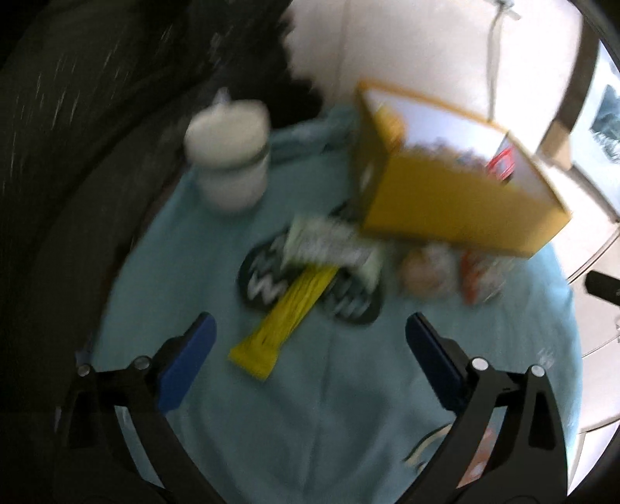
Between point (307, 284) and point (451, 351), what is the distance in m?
0.147

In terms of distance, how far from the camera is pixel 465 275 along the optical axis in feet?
0.770

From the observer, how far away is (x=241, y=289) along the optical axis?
219 mm

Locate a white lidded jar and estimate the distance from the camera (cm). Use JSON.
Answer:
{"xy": [229, 155], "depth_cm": 18.8}

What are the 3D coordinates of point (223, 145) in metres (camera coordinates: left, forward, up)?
(0.073, 0.181, 0.086)

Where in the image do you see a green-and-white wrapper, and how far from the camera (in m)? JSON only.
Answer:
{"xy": [329, 244], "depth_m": 0.212}

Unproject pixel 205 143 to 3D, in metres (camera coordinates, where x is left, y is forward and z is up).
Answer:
(0.089, 0.178, 0.089)

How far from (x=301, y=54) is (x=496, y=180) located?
0.360 meters

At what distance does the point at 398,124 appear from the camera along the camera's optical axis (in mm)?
298

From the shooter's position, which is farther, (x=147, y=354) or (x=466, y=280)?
(x=466, y=280)

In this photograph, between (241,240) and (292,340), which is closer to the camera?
(292,340)

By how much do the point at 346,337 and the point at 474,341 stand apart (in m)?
0.149

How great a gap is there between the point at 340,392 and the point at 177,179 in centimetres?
27.8

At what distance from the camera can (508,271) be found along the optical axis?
255 millimetres

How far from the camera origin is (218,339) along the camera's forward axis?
189 mm

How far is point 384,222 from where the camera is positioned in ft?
0.784

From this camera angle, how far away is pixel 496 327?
0.207 meters

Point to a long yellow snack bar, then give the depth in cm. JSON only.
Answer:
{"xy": [283, 318], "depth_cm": 18.8}

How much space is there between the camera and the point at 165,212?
0.737 feet

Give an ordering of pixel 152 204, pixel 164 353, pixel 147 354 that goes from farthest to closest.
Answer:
1. pixel 152 204
2. pixel 147 354
3. pixel 164 353
